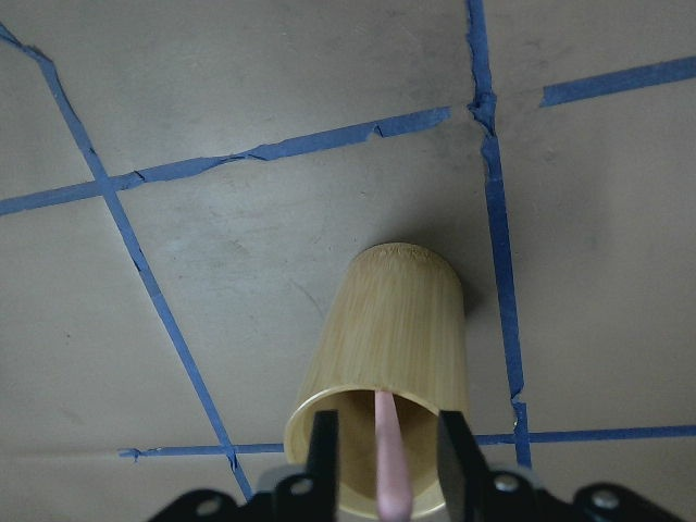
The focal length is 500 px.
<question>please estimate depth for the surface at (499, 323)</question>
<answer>32.2 cm.</answer>
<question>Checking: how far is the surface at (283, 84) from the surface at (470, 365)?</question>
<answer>21.6 cm.</answer>
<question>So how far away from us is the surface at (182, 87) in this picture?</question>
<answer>28.4 cm.</answer>
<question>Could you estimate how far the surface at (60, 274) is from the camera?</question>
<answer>36.5 cm.</answer>
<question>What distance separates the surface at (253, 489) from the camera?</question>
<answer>44.8 cm.</answer>
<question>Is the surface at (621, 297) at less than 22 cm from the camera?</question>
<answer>No.</answer>
